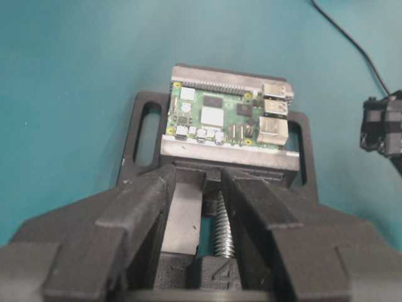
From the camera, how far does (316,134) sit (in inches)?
15.44

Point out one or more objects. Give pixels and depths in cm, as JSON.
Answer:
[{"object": "vise screw", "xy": [222, 226], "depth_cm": 27.1}, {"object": "PCB", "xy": [220, 116], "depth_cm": 31.3}]

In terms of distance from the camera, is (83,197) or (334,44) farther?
(334,44)

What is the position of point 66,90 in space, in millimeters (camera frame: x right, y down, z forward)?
(-120, -55, 378)

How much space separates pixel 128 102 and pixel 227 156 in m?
0.134

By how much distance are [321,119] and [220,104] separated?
0.136m

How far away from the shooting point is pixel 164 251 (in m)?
0.272

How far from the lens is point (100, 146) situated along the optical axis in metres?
0.348

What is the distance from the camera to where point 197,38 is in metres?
0.447

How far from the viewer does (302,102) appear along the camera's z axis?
414 millimetres

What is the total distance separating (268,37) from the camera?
46.5 cm

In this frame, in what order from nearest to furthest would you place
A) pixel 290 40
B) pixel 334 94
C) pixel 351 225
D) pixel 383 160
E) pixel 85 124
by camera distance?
pixel 351 225 → pixel 85 124 → pixel 383 160 → pixel 334 94 → pixel 290 40

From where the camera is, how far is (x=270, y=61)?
17.43 inches

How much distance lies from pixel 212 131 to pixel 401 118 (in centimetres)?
13.3

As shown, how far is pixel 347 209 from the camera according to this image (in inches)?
13.68

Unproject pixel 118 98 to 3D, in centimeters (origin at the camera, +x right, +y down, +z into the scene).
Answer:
(-7.2, -4.8, 38.2)

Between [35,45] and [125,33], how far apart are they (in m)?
0.094
